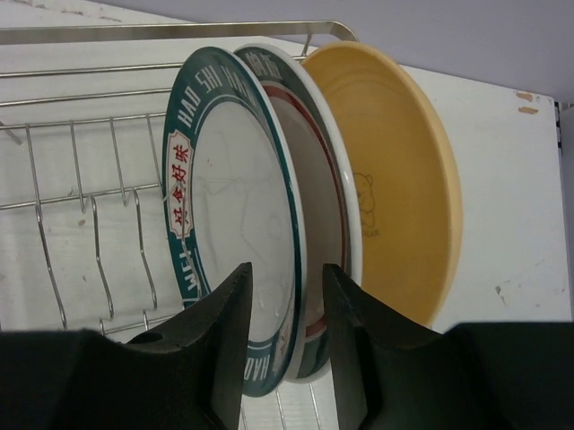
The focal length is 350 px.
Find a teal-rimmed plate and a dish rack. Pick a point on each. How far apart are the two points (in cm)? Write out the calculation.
Teal-rimmed plate: at (234, 212), depth ≈ 21.9 cm
Dish rack: at (37, 120), depth ≈ 29.5 cm
Gap in the image plane ≈ 19.6 cm
Depth gap = 29.5 - 21.9 = 7.6 cm
Straight-line distance = sqrt(gap in the image plane^2 + depth gap^2) = sqrt(19.6^2 + 7.6^2) = 21.0 cm
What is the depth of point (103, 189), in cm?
30.0
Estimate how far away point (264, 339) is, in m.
0.191
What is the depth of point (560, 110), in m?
0.477
